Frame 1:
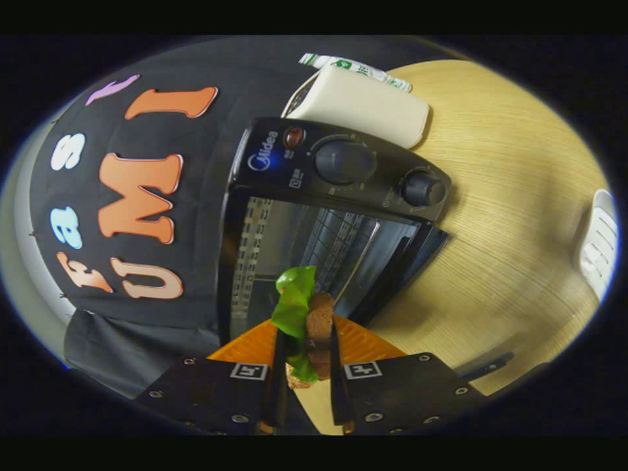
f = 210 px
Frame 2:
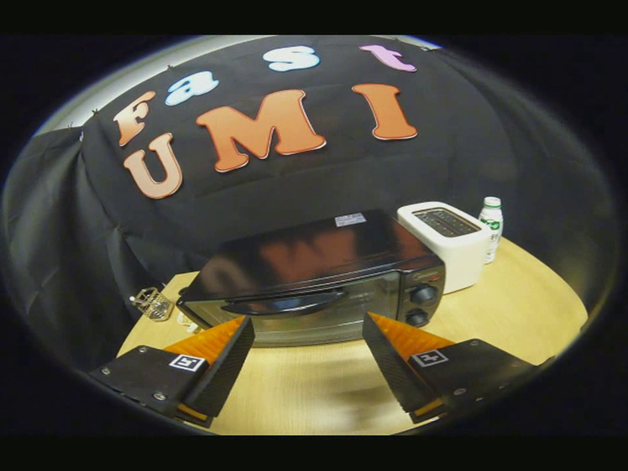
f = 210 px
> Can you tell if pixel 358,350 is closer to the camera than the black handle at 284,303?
no
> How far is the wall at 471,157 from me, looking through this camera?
The depth is 56.5 centimeters.
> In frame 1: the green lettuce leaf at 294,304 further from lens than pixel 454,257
no
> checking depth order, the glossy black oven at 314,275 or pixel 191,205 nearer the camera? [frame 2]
The glossy black oven at 314,275, it seems.
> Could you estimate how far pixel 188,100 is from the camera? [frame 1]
I'd say 36.5 centimeters.
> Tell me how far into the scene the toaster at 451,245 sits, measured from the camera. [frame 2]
28.2 centimeters, roughly.
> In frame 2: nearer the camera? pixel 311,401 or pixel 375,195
Closer: pixel 311,401
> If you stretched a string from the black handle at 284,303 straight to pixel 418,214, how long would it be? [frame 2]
About 36.8 centimeters apart.
